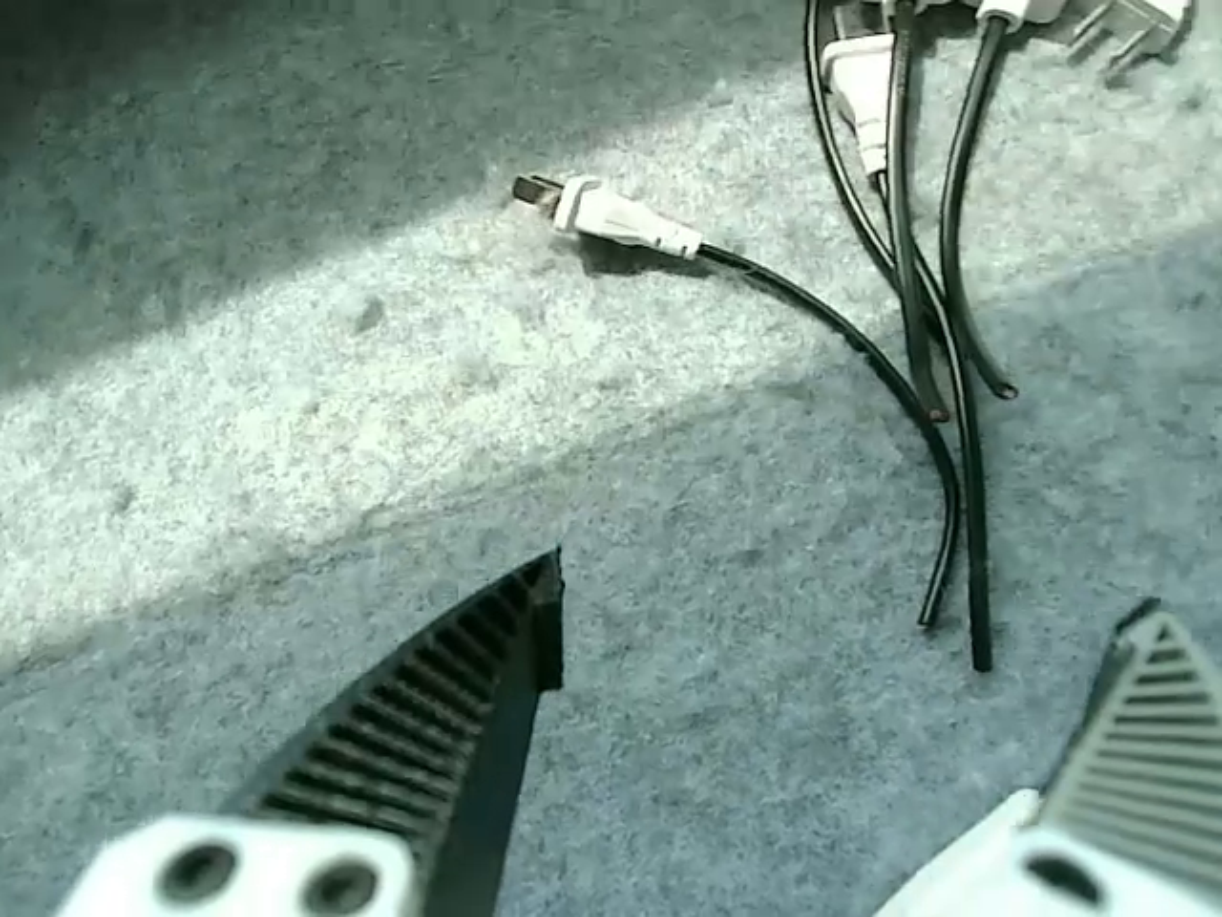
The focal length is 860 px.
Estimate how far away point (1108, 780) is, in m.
0.080
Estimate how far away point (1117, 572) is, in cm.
20.1
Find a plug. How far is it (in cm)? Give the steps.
Pixel: (583, 209)
Edges: (514, 191), (690, 228)
Span in the image = √((690 − 514)² + (228 − 191)²) = 180 px
Real span ≈ 5.0 cm
Depth = focal length × real span ÷ span in the image = 860 × 5.0 ÷ 180 = 23.9 cm
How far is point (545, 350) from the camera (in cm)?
24.0
